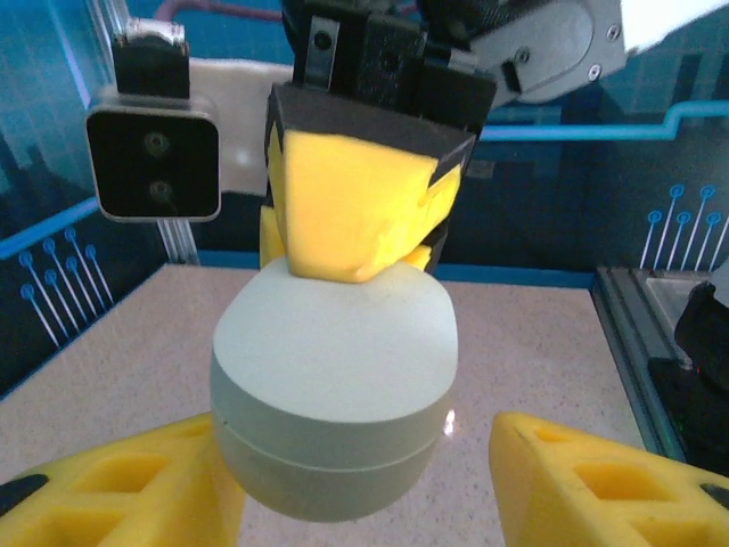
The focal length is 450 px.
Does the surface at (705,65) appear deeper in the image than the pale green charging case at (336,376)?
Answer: Yep
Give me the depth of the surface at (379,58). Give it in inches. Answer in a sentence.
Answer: It's roughly 5 inches from the lens.
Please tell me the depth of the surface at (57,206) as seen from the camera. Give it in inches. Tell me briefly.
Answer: About 24 inches.
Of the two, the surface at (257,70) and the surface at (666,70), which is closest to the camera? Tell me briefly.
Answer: Going with the surface at (257,70).
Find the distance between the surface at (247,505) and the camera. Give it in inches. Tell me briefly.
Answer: Roughly 15 inches.
